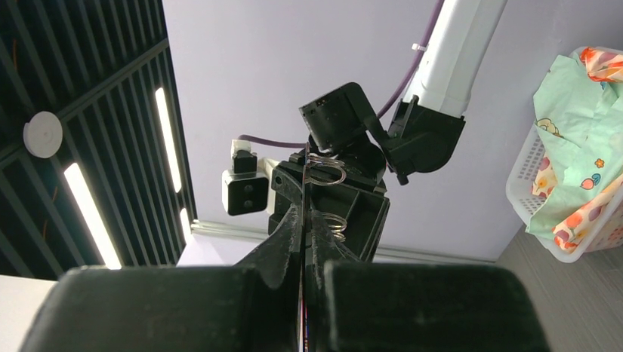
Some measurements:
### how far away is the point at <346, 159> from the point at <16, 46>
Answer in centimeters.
Straight line: 203.7 cm.

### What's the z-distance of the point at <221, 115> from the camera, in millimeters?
798 mm or so.

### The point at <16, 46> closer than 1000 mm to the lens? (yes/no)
No

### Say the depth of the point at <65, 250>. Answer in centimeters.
Around 201.4 cm.

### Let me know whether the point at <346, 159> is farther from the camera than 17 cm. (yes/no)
Yes

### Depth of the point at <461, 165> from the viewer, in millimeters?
823 mm from the camera.

